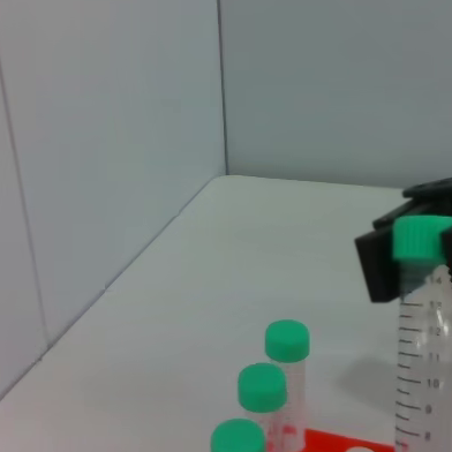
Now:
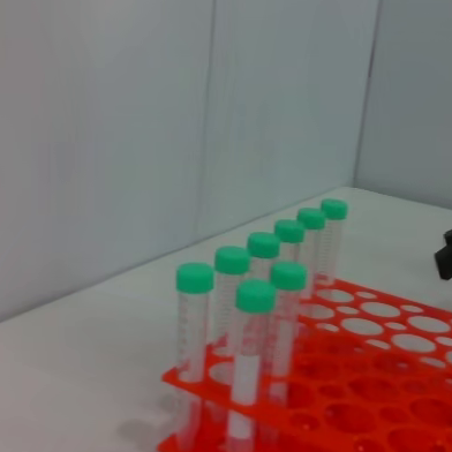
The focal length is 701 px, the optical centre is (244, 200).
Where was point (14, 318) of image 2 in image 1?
out of view
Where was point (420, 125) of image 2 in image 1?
[300, 85]
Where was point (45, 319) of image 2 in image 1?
out of view
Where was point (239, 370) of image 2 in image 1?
out of view
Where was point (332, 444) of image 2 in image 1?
out of view
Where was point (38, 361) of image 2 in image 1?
out of view
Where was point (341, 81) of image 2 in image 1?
[195, 48]
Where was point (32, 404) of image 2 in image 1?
out of view
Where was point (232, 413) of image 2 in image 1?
out of view
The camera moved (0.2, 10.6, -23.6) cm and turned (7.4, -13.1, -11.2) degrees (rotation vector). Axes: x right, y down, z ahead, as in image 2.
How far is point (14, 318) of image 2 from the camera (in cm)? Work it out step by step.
Match in image 1: out of view, so can't triangulate
Depth by eye ≈ 56.5 cm
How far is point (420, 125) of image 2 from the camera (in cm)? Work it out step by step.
Match in image 1: (300, 85)
Lens distortion: small
Without the rotation = (300, 85) rotated by (-7.4, 13.1, 11.2) degrees = (478, 203)
Shift in y = 203 - 125 = 78 px
Pixels from centre = 203 - 200 = 3 px
Depth = (focal length · move down - pixels from centre · move ahead) / shift = (701 · 10.6 - 3 · (-23.6)) / 78 = (7430.6 - (-70.8)) / 78 = 7501.4 / 78 = 96.2 cm
